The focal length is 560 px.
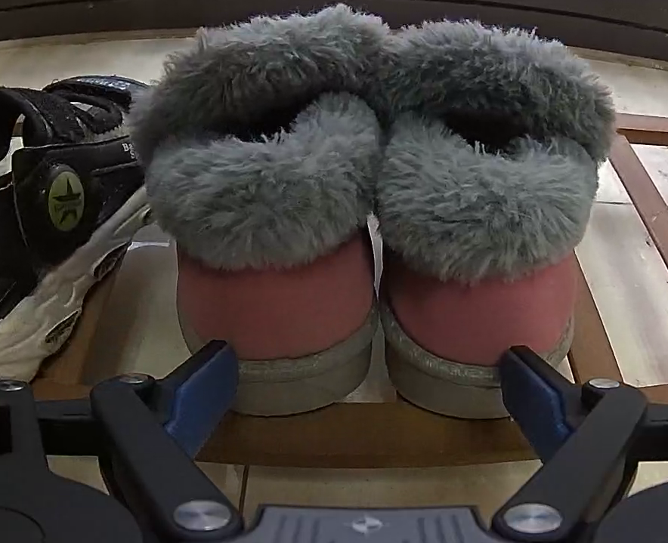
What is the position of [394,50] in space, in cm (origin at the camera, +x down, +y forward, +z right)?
(-6.7, 16.2, 1.8)

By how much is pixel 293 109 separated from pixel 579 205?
8.8 centimetres

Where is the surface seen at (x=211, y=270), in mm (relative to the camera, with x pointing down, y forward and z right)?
(0, 156, -34)

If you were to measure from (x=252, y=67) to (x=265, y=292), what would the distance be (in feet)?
0.220

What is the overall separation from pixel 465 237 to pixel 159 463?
96 millimetres

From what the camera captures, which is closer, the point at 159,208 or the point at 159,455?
the point at 159,455

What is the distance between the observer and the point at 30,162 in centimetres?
17.5

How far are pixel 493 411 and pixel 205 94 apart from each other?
5.34 inches

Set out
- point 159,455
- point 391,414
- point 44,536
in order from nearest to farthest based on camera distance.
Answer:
point 44,536 < point 159,455 < point 391,414

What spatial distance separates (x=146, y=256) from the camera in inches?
10.45

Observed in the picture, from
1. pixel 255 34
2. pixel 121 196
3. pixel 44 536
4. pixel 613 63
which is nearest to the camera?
pixel 44 536

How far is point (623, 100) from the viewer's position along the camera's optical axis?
1.493 feet

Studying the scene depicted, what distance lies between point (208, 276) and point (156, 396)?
0.063m

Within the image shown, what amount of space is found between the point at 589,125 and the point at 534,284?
0.172ft

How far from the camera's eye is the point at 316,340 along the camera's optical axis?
169 mm

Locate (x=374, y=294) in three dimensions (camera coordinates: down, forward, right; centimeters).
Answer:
(0.7, 18.3, 1.3)

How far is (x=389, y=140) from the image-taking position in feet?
0.509

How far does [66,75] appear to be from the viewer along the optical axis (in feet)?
1.581

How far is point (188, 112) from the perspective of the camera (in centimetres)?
16.3

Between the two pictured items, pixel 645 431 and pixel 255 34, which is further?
pixel 255 34

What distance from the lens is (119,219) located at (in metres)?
0.230

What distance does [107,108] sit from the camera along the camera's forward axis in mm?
231

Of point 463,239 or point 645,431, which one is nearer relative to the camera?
point 645,431
